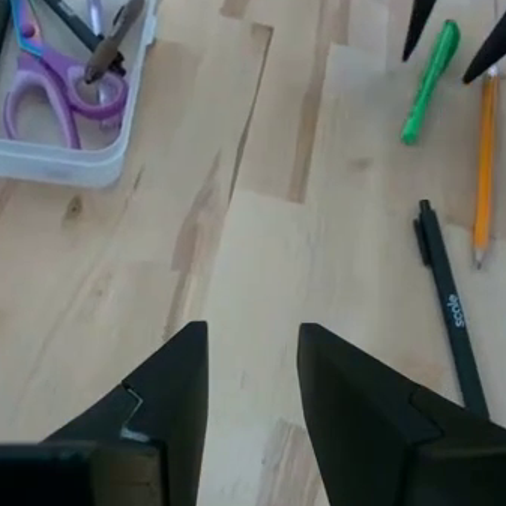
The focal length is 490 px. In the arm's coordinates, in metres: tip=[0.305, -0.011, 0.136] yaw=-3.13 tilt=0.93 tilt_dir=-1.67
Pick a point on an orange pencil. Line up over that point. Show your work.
Orange pencil: pixel (491, 86)
Going straight down, the gripper lands at: (192, 457)
Gap right in the picture ≈ 0.217 m
Gap up in the picture ≈ 0.261 m
Picture right, in the arm's axes = (cos(yaw), sin(yaw)) = (cos(-3.13), sin(-3.13)) = (-1.000, -0.012)
Picture up, in the arm's axes = (-sin(yaw), cos(yaw)) = (0.012, -1.000)
Move = gap right × picture right + gap up × picture up = 0.217 × (-1.000, -0.012) + 0.261 × (0.012, -1.000) = (-0.214, -0.264) m
Target = tip + move = (0.305, -0.011) + (-0.214, -0.264) = (0.091, -0.275) m
Length of the move = √((-0.214)² + (-0.264)²) = 0.340 m
Lined up to begin with (within 0.02 m)? 0.340 ≥ 0.02, so no
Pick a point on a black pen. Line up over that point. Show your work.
Black pen: pixel (427, 222)
Going straight down, the gripper lands at: (192, 457)
Gap right in the picture ≈ 0.138 m
Gap up in the picture ≈ 0.132 m
Picture right, in the arm's axes = (cos(yaw), sin(yaw)) = (cos(-3.13), sin(-3.13)) = (-1.000, -0.012)
Picture up, in the arm's axes = (-sin(yaw), cos(yaw)) = (0.012, -1.000)
Move = gap right × picture right + gap up × picture up = 0.138 × (-1.000, -0.012) + 0.132 × (0.012, -1.000) = (-0.136, -0.134) m
Target = tip + move = (0.305, -0.011) + (-0.136, -0.134) = (0.169, -0.145) m
Length of the move = √((-0.136)² + (-0.134)²) = 0.191 m
Lined up to begin with (within 0.02 m)? 0.191 ≥ 0.02, so no
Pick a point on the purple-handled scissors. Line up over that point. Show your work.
Purple-handled scissors: pixel (50, 72)
Going straight down, the gripper lands at: (192, 457)
Gap right in the picture ≈ -0.096 m
Gap up in the picture ≈ 0.215 m
Picture right, in the arm's axes = (cos(yaw), sin(yaw)) = (cos(-3.13), sin(-3.13)) = (-1.000, -0.012)
Picture up, in the arm's axes = (-sin(yaw), cos(yaw)) = (0.012, -1.000)
Move = gap right × picture right + gap up × picture up = -0.096 × (-1.000, -0.012) + 0.215 × (0.012, -1.000) = (0.099, -0.214) m
Target = tip + move = (0.305, -0.011) + (0.099, -0.214) = (0.404, -0.225) m
Length of the move = √(0.099² + (-0.214)²) = 0.236 m
Lined up to begin with (within 0.02 m)? 0.236 ≥ 0.02, so no
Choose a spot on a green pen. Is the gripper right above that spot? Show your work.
Green pen: pixel (448, 41)
Going straight down, the gripper lands at: (192, 457)
Gap right in the picture ≈ 0.184 m
Gap up in the picture ≈ 0.292 m
Picture right, in the arm's axes = (cos(yaw), sin(yaw)) = (cos(-3.13), sin(-3.13)) = (-1.000, -0.012)
Picture up, in the arm's axes = (-sin(yaw), cos(yaw)) = (0.012, -1.000)
Move = gap right × picture right + gap up × picture up = 0.184 × (-1.000, -0.012) + 0.292 × (0.012, -1.000) = (-0.180, -0.294) m
Target = tip + move = (0.305, -0.011) + (-0.180, -0.294) = (0.125, -0.305) m
Length of the move = √((-0.180)² + (-0.294)²) = 0.345 m
Lined up (within 0.02 m)? 0.345 ≥ 0.02, so no
